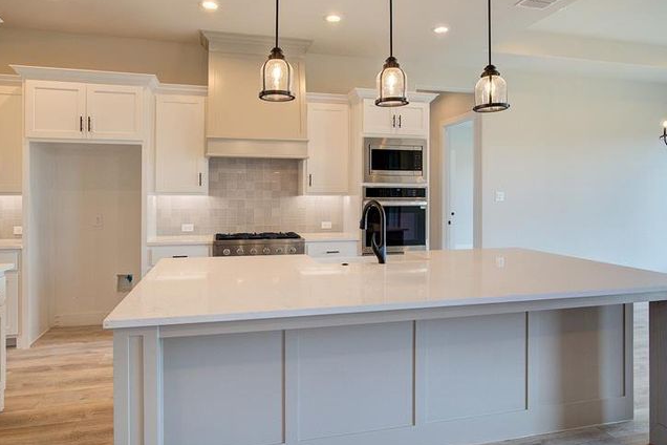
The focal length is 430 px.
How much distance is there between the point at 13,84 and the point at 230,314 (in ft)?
12.0

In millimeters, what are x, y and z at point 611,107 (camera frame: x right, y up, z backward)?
(3731, 1560, -5843)

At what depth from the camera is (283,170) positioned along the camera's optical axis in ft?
15.5

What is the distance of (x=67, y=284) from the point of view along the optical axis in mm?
4306

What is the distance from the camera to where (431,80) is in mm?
5108

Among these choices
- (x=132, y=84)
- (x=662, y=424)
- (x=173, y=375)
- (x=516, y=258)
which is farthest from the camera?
(x=132, y=84)

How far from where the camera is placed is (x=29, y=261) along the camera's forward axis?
3.66 m

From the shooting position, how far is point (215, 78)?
4.08 m

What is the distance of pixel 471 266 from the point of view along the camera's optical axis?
8.32 ft

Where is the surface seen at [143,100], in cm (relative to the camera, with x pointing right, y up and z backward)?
(-177, 114, -385)

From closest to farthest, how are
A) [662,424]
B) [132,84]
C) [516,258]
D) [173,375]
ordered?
[173,375]
[662,424]
[516,258]
[132,84]

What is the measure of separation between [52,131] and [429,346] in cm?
358

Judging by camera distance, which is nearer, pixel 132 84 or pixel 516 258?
pixel 516 258

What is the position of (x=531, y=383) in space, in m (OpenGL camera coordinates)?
(1.05, -0.85, -2.42)

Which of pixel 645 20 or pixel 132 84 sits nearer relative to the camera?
pixel 132 84

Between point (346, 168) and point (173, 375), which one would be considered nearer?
point (173, 375)

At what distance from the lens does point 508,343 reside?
2.37 meters

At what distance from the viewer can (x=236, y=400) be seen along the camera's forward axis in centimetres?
199

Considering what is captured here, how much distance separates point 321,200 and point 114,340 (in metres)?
3.44

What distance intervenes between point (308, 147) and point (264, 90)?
2.28m

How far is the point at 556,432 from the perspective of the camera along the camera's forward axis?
249cm

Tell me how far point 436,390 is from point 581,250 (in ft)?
14.8

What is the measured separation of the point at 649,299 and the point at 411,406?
1.24 metres
